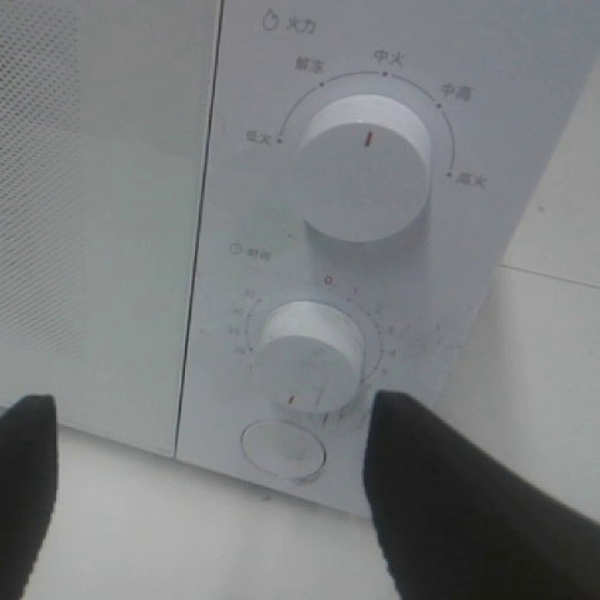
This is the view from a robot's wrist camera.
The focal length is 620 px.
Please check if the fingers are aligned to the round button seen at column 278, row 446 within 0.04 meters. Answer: No.
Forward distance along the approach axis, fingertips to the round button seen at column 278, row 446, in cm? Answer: 12.0
